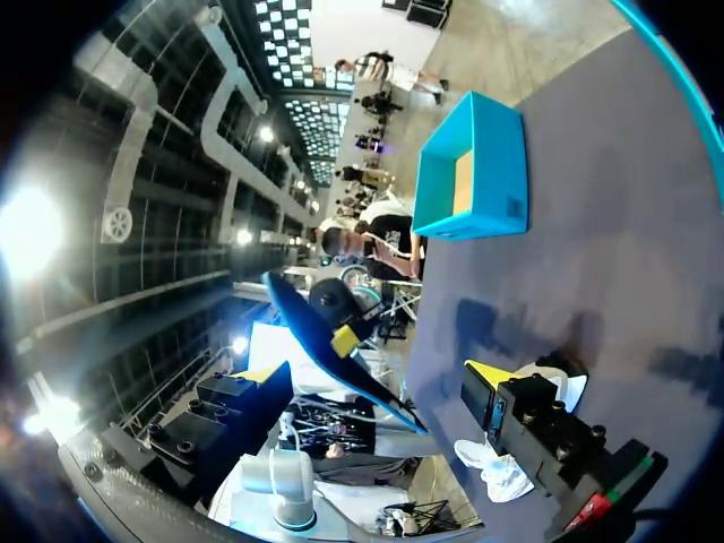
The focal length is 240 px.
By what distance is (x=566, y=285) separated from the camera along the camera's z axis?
0.30 m

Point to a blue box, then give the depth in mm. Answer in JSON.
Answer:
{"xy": [474, 169], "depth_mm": 372}

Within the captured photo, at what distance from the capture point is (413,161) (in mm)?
3949

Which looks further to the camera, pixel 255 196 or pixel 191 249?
pixel 255 196

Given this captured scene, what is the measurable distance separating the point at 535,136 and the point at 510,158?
9.1 cm

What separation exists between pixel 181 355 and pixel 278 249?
452.3cm

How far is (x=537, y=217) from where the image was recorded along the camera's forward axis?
1.223 feet

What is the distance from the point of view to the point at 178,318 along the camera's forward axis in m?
4.23

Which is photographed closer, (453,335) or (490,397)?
(490,397)

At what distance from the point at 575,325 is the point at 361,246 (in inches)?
52.04

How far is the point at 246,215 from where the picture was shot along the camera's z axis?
6.30m

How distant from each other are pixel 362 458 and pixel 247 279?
6.30 m

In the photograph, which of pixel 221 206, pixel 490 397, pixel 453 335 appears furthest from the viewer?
pixel 221 206

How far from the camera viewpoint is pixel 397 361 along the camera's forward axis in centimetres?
382.0

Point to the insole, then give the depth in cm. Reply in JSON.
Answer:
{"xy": [327, 339], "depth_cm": 24.4}

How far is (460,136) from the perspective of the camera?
22.25 inches

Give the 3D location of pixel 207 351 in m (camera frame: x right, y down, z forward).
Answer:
(-4.887, 2.096, 5.321)

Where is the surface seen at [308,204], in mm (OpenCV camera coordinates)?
(-2318, -2461, 7425)

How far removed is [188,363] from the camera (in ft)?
14.70
